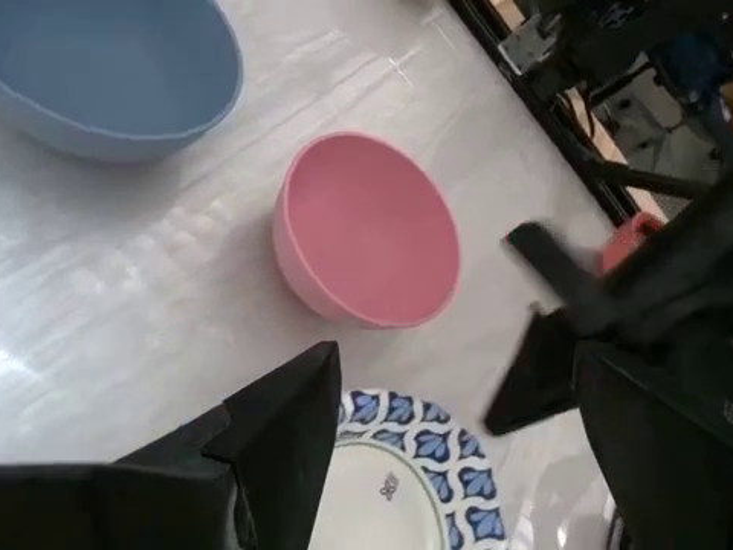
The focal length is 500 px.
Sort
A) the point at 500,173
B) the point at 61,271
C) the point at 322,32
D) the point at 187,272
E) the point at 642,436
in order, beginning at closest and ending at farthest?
the point at 642,436 < the point at 61,271 < the point at 187,272 < the point at 322,32 < the point at 500,173

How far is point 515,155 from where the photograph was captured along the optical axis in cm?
64.8

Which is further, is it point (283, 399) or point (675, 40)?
point (675, 40)

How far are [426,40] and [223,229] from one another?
1.323 ft

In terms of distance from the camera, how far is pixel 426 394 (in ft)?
1.391

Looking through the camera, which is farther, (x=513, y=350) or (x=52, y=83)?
(x=513, y=350)

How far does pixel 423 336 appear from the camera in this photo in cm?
44.5

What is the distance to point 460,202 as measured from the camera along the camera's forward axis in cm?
54.2

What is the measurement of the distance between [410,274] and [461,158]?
0.731 feet

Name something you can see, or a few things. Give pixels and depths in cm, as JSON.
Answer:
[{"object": "pink bowl", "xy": [370, 229], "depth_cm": 42.5}]

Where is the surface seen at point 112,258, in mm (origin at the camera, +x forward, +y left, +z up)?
(318, 155, 10)

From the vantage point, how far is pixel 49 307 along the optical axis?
290mm

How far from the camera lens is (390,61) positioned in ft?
1.821

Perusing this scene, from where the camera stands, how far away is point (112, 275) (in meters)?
0.314

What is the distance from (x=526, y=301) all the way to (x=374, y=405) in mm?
291

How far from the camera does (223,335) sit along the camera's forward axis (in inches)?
13.42

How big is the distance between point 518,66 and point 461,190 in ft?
0.927

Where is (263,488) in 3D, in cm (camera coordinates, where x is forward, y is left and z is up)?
(6.8, 1.4, -2.9)
